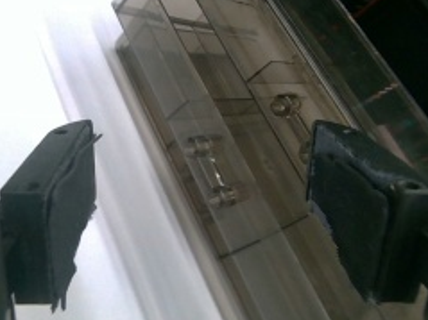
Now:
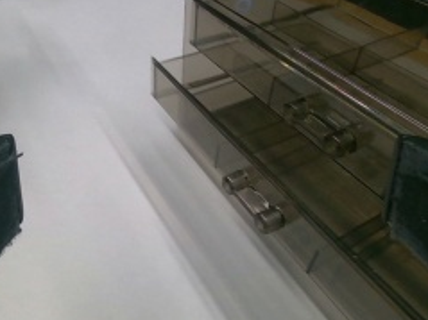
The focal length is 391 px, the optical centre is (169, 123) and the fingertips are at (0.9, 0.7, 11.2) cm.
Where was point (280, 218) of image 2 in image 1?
[232, 196]
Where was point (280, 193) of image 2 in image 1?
[240, 172]
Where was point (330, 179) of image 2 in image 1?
[267, 155]
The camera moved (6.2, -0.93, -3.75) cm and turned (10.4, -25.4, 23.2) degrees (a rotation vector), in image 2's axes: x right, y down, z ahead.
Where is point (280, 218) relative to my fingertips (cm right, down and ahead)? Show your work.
Same point in image 1: (232, 196)
Lens distortion: small
With the camera's turn undone = (232, 196) rotated by (-10.4, 25.4, -23.2) degrees = (493, 216)
Shift in x = 493 - 280 = 213 px
Pixels from centre = 493 - 169 = 324 px
Depth = (focal length × move right - pixels from centre × move ahead) / shift = (391 × 6.2 - 324 × (-3.75)) / 213 = (2424.2 - (-1215)) / 213 = 3639.2 / 213 = 17.1 cm
Right of the camera = (x - centre x) × depth / focal length = (280 - 169) × 17.1 / 391 = 4.9 cm
Down from the camera = (y - centre y) × depth / focal length = (218 - 123) × 17.1 / 391 = 4.2 cm
Offset = (right, down, depth) - fingertips = (4.9, 4.2, 17.1) - (0.9, 0.7, 11.2) = (4.0, 3.5, 5.9) cm
Between the fingers? no
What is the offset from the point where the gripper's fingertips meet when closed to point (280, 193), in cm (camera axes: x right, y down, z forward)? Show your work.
Same point in image 1: (240, 172)
Lens distortion: small
With the camera's turn undone = (240, 172) rotated by (-10.4, 25.4, -23.2) degrees = (488, 183)
Shift in x = 488 - 280 = 208 px
Pixels from centre = 488 - 169 = 319 px
Depth = (focal length × move right - pixels from centre × move ahead) / shift = (391 × 6.2 - 319 × (-3.75)) / 208 = (2424.2 - (-1196.25)) / 208 = 3620.45 / 208 = 17.4 cm
Right of the camera = (x - centre x) × depth / focal length = (280 - 169) × 17.4 / 391 = 4.9 cm
Down from the camera = (y - centre y) × depth / focal length = (193 - 123) × 17.4 / 391 = 3.1 cm
Offset = (right, down, depth) - fingertips = (4.9, 3.1, 17.4) - (0.9, 0.7, 11.2) = (4.0, 2.4, 6.2) cm
Between the fingers? no
